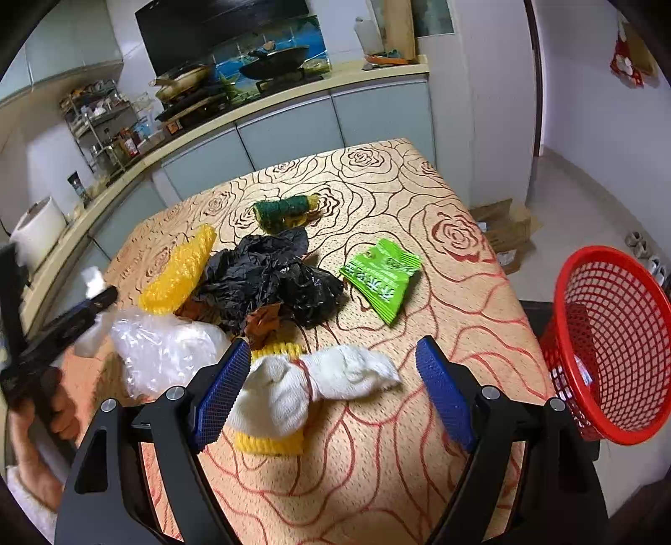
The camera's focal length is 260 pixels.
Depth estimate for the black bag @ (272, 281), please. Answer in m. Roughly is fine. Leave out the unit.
0.17
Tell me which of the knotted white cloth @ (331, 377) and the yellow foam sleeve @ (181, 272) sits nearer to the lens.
knotted white cloth
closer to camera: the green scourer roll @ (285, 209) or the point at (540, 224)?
green scourer roll @ (285, 209)
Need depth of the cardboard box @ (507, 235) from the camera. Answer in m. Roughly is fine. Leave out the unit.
0.78
